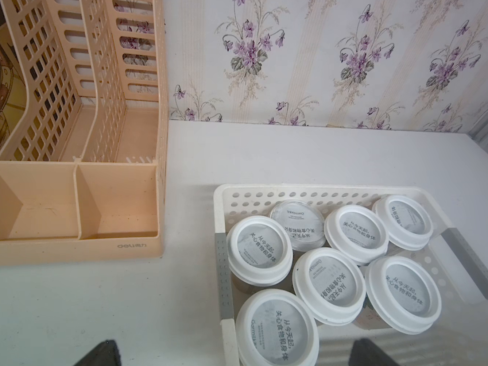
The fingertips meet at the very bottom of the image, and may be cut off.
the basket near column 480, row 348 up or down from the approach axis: Down.
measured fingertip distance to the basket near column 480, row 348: 32 cm.
